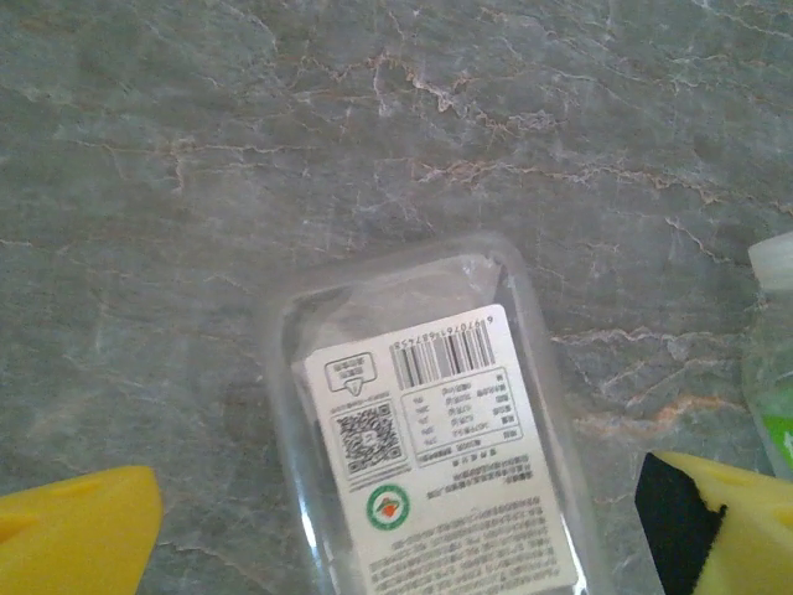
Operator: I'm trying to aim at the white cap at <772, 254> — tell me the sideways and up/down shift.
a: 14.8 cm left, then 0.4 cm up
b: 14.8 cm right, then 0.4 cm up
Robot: b
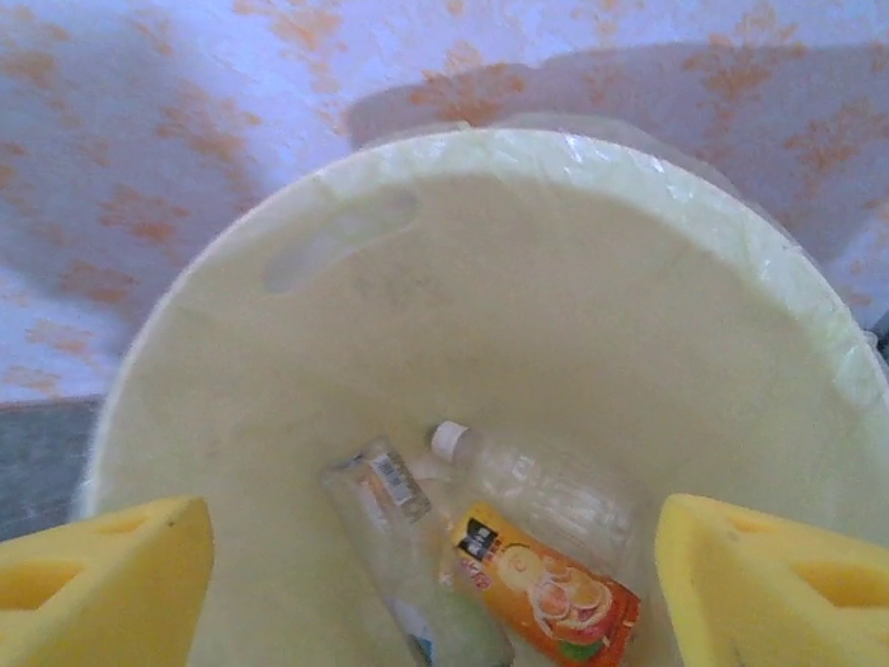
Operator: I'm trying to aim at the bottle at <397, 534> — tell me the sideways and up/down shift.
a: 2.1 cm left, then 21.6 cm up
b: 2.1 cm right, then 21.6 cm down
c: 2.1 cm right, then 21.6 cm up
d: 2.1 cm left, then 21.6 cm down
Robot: d
